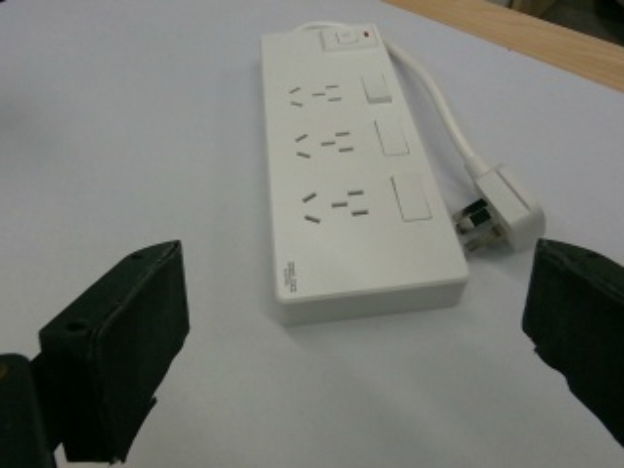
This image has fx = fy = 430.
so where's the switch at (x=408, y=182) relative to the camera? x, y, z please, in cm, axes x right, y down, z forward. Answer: (4.6, -2.6, 21.5)
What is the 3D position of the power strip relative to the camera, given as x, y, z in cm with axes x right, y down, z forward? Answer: (2.4, 1.2, 19.1)
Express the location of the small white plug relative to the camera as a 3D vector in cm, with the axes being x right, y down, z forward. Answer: (8.8, -0.7, 19.6)
